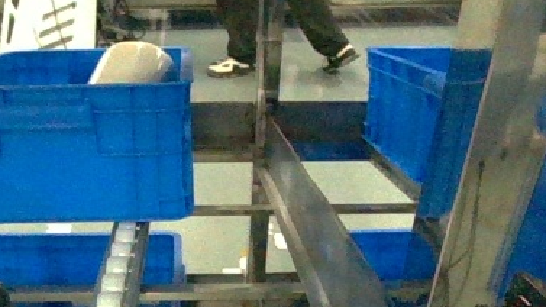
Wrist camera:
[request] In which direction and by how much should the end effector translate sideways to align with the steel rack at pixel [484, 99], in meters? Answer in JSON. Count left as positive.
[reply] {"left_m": -0.114}
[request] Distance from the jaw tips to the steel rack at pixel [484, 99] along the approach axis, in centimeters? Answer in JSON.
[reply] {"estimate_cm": 16.1}
